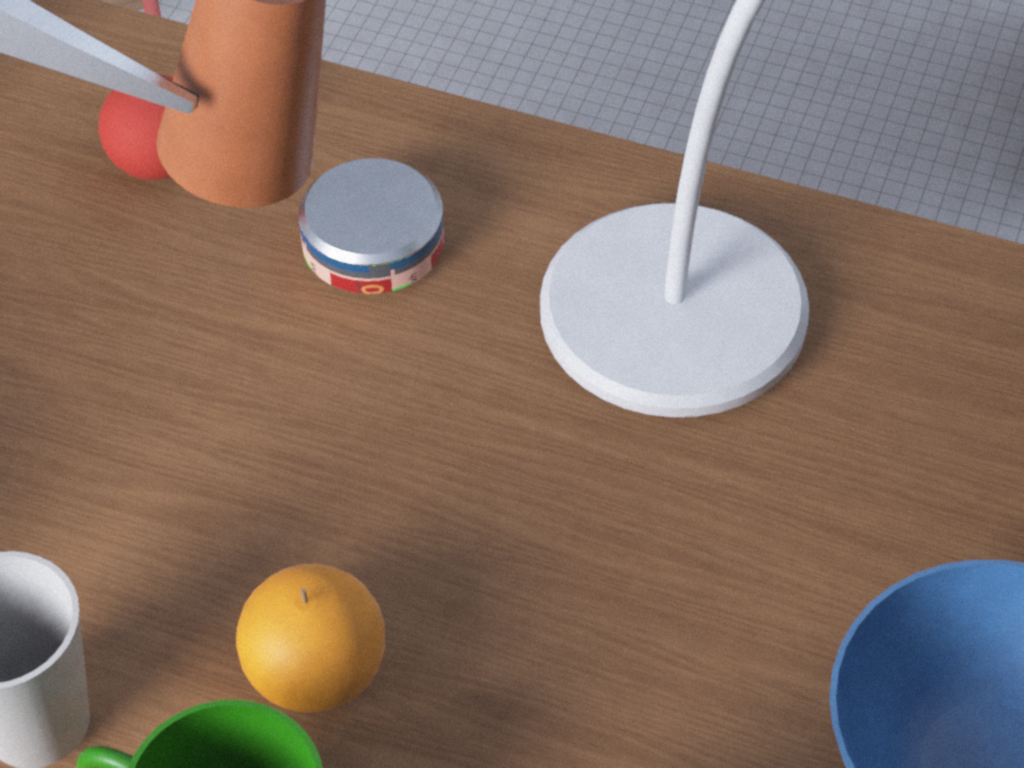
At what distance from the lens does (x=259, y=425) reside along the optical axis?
1.17m

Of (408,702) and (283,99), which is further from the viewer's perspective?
(408,702)

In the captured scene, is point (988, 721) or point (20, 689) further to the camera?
point (988, 721)

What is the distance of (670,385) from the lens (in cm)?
115.8

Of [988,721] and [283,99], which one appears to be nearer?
[283,99]

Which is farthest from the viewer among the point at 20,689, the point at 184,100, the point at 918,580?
the point at 918,580

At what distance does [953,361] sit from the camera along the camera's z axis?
1.19 m

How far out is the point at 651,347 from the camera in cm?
117.5

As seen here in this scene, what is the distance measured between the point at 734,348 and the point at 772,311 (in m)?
0.04

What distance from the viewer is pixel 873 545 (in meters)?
1.11

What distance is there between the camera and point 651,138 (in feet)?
7.75

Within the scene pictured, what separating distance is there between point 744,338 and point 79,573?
39.1cm

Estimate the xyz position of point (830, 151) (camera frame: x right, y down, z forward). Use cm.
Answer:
(36.0, -26.3, 234.8)

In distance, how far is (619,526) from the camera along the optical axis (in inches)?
44.17

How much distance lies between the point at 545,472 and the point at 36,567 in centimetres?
29.0

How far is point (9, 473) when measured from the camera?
1.15 meters

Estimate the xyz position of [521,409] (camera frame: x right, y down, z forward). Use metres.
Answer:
(0.005, 0.014, 1.171)

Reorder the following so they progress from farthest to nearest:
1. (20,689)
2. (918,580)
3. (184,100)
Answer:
(918,580) > (20,689) > (184,100)

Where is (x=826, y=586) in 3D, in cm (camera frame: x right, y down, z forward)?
(16.6, 10.7, 109.7)

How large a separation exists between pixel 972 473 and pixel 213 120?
47.9 cm

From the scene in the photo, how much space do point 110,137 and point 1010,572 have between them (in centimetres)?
58.5

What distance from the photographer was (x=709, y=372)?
45.82 inches

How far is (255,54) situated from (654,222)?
40.7cm
